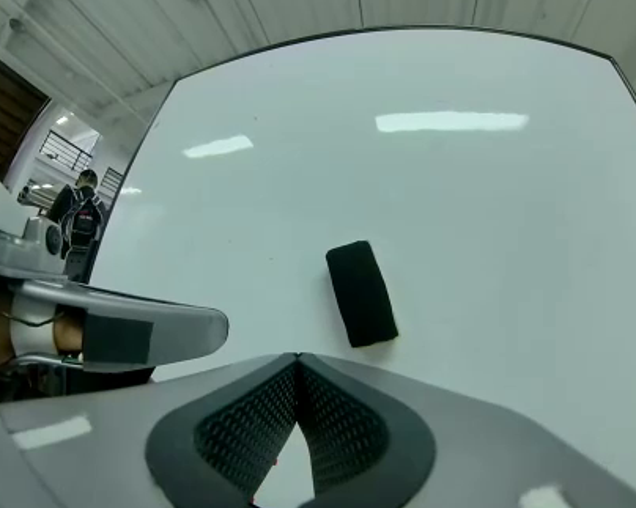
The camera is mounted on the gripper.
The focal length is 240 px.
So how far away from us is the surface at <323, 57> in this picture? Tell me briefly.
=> Around 0.386 m.
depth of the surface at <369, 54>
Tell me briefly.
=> It's about 0.356 m away.
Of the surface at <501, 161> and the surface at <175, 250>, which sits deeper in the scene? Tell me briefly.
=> The surface at <175, 250> is more distant.
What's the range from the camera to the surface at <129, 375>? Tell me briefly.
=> Estimated at 0.095 m.
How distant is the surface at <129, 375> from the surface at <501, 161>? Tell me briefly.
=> My estimate is 0.406 m.
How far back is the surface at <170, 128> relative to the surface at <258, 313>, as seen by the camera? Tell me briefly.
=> Something like 0.183 m.
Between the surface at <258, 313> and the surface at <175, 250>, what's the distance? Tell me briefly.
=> They're about 0.198 m apart.
